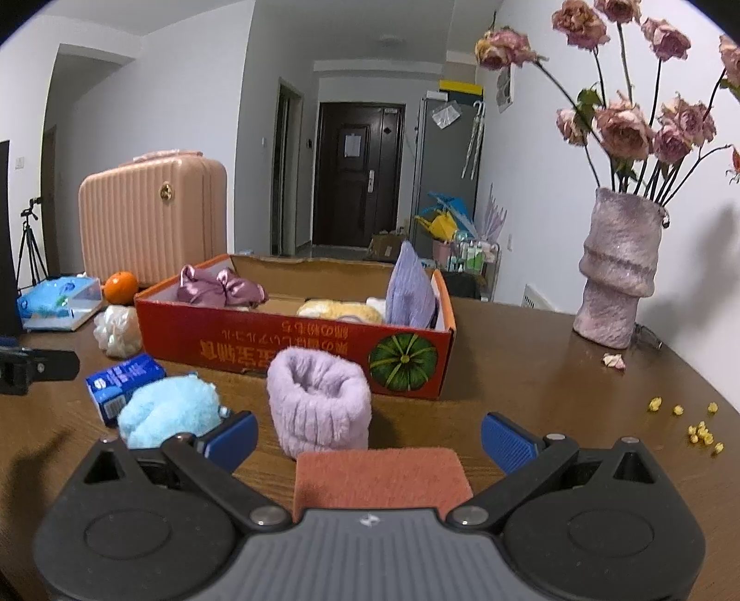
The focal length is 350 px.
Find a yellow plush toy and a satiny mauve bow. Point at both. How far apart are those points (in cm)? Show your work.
Yellow plush toy: pixel (358, 309), depth ≈ 34.3 cm
Satiny mauve bow: pixel (206, 289), depth ≈ 36.2 cm
Difference across the image ≈ 17.8 cm
Depth difference = 36.2 − 34.3 = 1.9 cm
Total distance = √(difference across the image² + depth difference²) = √(17.8² + 1.9²) = 17.9 cm
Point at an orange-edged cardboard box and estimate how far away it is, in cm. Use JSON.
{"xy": [404, 362], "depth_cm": 29.3}
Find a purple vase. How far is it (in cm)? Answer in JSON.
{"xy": [620, 247], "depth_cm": 39.0}
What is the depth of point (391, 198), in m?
4.47
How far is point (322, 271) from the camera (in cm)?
50.1
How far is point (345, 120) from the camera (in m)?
4.05
